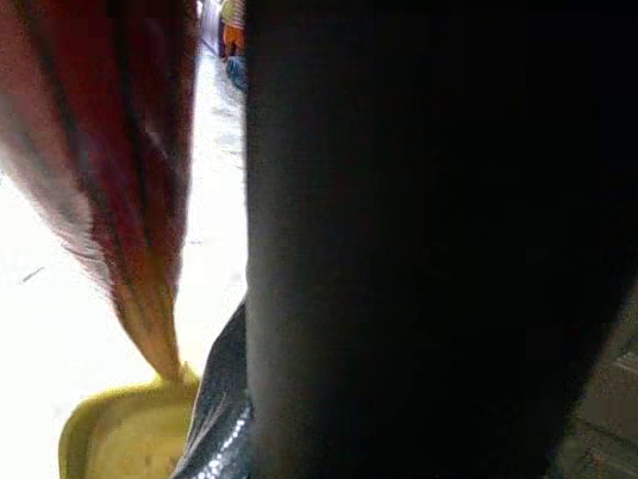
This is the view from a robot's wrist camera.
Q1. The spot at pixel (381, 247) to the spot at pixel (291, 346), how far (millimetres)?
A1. approximately 21 millimetres

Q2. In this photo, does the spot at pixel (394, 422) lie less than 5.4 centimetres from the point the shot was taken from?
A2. no

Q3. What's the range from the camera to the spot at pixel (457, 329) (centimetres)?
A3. approximately 6.5 centimetres

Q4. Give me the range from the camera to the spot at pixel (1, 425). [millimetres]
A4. approximately 843 millimetres

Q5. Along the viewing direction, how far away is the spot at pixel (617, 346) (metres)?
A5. approximately 0.413 metres

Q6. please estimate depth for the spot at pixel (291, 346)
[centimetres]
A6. approximately 7.1 centimetres

